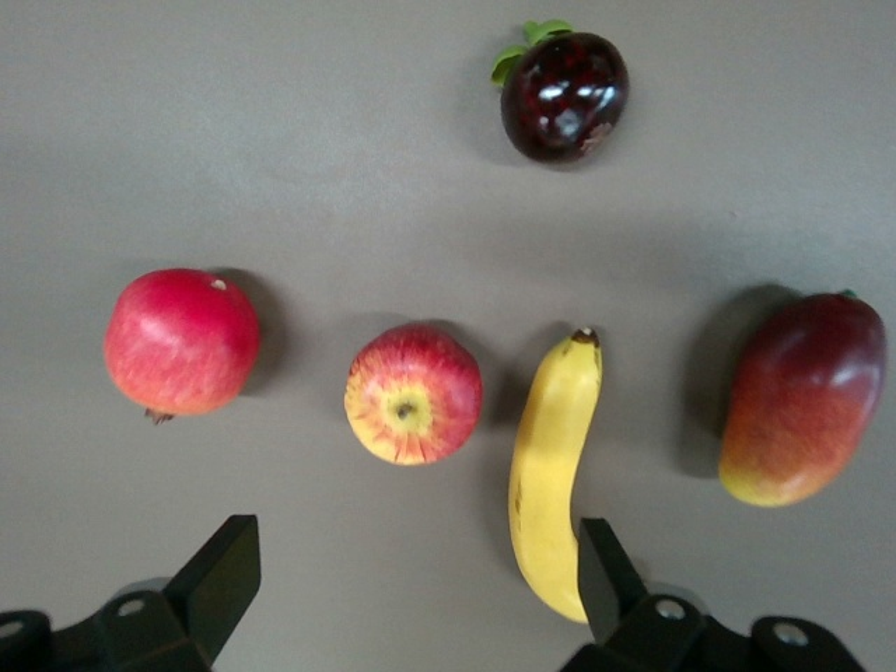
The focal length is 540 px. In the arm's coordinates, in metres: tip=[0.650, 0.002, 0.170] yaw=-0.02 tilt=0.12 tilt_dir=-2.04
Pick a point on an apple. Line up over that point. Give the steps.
Apple: pixel (413, 394)
Spot straight below the gripper: (443, 423)
Error right in the picture ≈ -0.015 m
Error up in the picture ≈ 0.015 m
Picture right, in the arm's axes = (cos(yaw), sin(yaw)) = (cos(-0.02), sin(-0.02)) = (1.000, -0.020)
Picture up, in the arm's axes = (-sin(yaw), cos(yaw)) = (0.020, 1.000)
Move = error right * picture right + error up * picture up = -0.015 * (1.000, -0.020) + 0.015 * (0.020, 1.000) = (-0.015, 0.015) m
Goal = tip + move = (0.650, 0.002) + (-0.015, 0.015) = (0.635, 0.017) m
Distance to move = sqrt((-0.015)^2 + 0.015^2) = 0.021 m
Lined up to begin with (within 0.02 m)? 0.021 >= 0.02, so no
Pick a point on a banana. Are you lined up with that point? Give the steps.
Banana: pixel (553, 473)
Spot straight below the gripper: (443, 423)
Error right in the picture ≈ 0.059 m
Error up in the picture ≈ -0.040 m
Picture right, in the arm's axes = (cos(yaw), sin(yaw)) = (cos(-0.02), sin(-0.02)) = (1.000, -0.020)
Picture up, in the arm's axes = (-sin(yaw), cos(yaw)) = (0.020, 1.000)
Move = error right * picture right + error up * picture up = 0.059 * (1.000, -0.020) + (-0.040) * (0.020, 1.000) = (0.058, -0.041) m
Goal = tip + move = (0.650, 0.002) + (0.058, -0.041) = (0.708, -0.039) m
Distance to move = sqrt(0.058^2 + (-0.041)^2) = 0.071 m
Lined up (within 0.02 m)? 0.071 >= 0.02, so no
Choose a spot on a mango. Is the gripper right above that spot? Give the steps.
Mango: pixel (802, 398)
Spot straight below the gripper: (443, 423)
Error right in the picture ≈ 0.176 m
Error up in the picture ≈ 0.012 m
Picture right, in the arm's axes = (cos(yaw), sin(yaw)) = (cos(-0.02), sin(-0.02)) = (1.000, -0.020)
Picture up, in the arm's axes = (-sin(yaw), cos(yaw)) = (0.020, 1.000)
Move = error right * picture right + error up * picture up = 0.176 * (1.000, -0.020) + 0.012 * (0.020, 1.000) = (0.176, 0.008) m
Goal = tip + move = (0.650, 0.002) + (0.176, 0.008) = (0.826, 0.010) m
Distance to move = sqrt(0.176^2 + 0.008^2) = 0.176 m
Lined up (within 0.02 m)? 0.176 >= 0.02, so no
